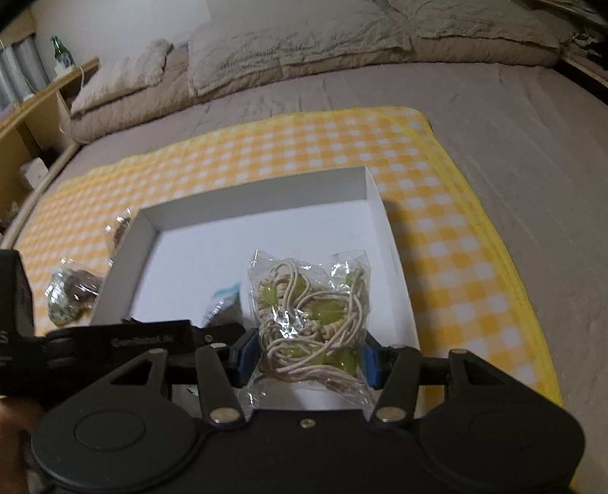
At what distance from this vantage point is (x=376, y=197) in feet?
0.934

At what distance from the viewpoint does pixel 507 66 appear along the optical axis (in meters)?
0.629

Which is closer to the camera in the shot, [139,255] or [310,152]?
[139,255]

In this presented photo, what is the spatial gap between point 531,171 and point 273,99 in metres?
0.594

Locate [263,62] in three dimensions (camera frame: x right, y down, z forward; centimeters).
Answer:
(-14.0, -59.9, 67.7)

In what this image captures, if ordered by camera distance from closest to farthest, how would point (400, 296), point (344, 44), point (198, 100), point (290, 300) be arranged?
point (290, 300) < point (400, 296) < point (344, 44) < point (198, 100)

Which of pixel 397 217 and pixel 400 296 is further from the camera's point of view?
pixel 397 217

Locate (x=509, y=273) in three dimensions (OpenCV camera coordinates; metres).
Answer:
(0.214, 0.009, 0.252)

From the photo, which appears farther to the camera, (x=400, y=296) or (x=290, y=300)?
(x=400, y=296)

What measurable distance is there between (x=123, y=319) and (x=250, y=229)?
198 millimetres

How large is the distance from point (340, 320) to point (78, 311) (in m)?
0.408

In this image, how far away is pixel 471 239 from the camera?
0.288m

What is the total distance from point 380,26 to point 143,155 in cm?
78.8

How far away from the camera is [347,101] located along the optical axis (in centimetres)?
54.5

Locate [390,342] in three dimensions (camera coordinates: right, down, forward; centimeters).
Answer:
(6.9, 6.9, 23.5)

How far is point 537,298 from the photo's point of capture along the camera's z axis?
0.227 m

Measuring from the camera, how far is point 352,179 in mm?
327

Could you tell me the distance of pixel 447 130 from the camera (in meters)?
0.431

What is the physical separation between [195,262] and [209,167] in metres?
0.224

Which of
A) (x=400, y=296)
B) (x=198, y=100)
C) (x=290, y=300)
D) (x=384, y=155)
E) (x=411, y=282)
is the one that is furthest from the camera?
(x=198, y=100)

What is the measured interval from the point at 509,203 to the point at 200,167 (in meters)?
0.511

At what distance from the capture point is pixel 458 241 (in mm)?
290

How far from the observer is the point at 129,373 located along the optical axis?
69 mm
